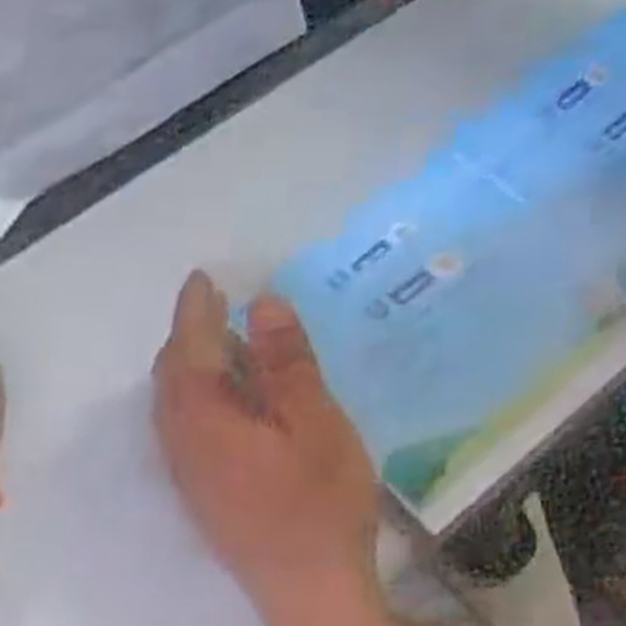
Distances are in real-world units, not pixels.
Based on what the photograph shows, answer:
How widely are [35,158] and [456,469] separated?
1.030ft

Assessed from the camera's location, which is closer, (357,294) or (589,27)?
(357,294)

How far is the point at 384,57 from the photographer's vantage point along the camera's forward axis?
0.60 metres

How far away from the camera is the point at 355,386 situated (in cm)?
49.4

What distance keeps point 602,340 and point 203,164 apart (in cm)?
23.1

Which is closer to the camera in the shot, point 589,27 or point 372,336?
point 372,336

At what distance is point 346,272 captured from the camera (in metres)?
0.53

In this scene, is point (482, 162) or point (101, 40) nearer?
point (482, 162)

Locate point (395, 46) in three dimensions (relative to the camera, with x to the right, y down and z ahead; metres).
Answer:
(0.047, -0.151, 0.608)

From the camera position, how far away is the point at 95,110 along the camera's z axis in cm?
64.4

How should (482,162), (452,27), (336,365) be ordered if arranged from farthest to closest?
(452,27) > (482,162) > (336,365)

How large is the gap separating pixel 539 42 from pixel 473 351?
209 millimetres

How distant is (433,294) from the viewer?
51.8 centimetres

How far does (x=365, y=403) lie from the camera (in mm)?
492

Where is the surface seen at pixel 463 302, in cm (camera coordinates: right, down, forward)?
(7.3, -0.5, 51.7)

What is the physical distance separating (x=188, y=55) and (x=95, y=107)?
0.07 meters

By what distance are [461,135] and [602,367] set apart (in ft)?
0.47

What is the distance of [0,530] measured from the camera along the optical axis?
0.46 meters

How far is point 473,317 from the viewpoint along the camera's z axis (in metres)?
0.52

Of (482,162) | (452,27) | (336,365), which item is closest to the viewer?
(336,365)

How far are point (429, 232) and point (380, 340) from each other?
0.07m

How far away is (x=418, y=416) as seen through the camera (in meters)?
0.49

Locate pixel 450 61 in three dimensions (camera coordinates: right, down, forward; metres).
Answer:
(0.078, -0.142, 0.607)
